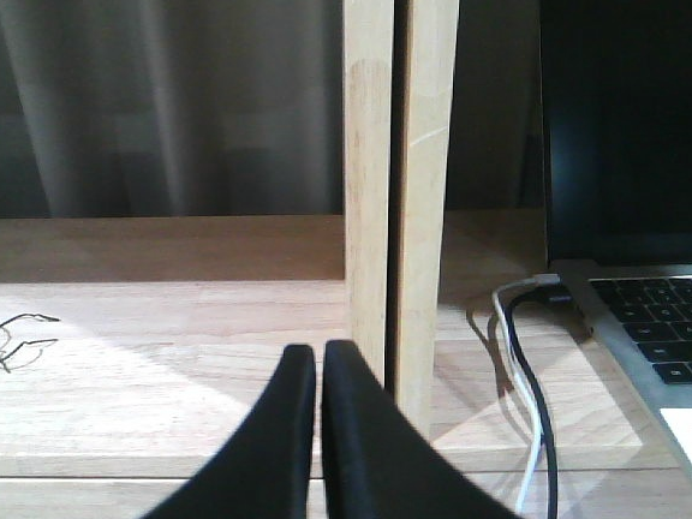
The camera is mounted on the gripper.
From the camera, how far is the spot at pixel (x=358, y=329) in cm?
27.7 centimeters
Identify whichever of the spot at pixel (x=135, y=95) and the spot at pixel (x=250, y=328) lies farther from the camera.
the spot at pixel (x=135, y=95)
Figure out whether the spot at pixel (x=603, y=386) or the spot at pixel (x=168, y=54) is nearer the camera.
the spot at pixel (x=603, y=386)
